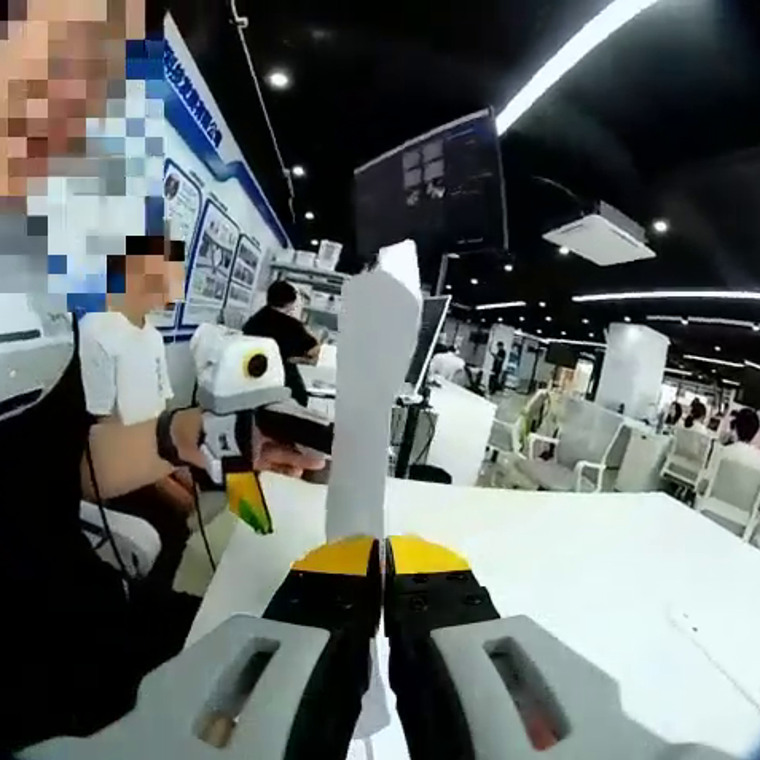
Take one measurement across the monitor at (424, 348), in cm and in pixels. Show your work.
Physical span: about 24.1 cm
Endpoints: (414, 392), (438, 296)
Apparent span = sqrt((438 - 414)^2 + (392 - 296)^2) = 99 px
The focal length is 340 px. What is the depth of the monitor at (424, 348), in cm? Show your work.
Distance = focal length * physical span / apparent span = 340 * 24.1 / 99 = 82.8 cm
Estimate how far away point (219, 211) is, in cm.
239.8
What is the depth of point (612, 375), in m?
5.320
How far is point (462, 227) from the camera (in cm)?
69.0
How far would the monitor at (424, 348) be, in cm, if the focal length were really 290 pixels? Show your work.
Distance = focal length * physical span / apparent span = 290 * 24.1 / 99 = 70.6 cm
